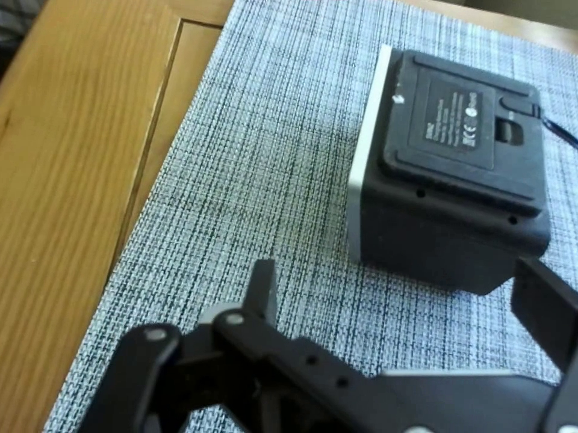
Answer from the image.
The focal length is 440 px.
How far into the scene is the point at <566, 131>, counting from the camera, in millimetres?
About 284 millimetres
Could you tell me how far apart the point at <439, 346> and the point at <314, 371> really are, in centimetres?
About 13.3 centimetres
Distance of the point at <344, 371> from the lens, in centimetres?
About 8.7 centimetres
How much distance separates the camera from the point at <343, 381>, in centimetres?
About 8.5 centimetres
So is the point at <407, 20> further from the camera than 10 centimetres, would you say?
Yep
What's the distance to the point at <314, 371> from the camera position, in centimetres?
About 8.8 centimetres
